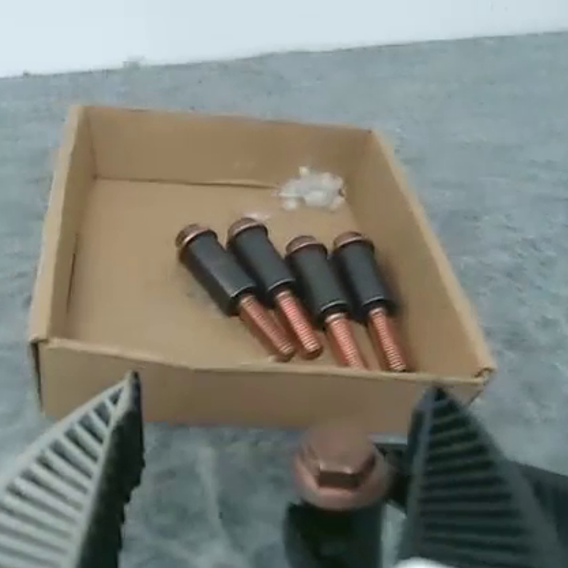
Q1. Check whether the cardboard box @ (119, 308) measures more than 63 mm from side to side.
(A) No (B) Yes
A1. (B)

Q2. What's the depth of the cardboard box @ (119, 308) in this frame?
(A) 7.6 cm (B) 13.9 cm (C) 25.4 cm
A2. (C)

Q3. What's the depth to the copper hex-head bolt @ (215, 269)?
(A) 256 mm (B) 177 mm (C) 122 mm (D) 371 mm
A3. (A)

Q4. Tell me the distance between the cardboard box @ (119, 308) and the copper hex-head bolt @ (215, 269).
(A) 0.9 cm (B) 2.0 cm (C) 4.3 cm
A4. (C)

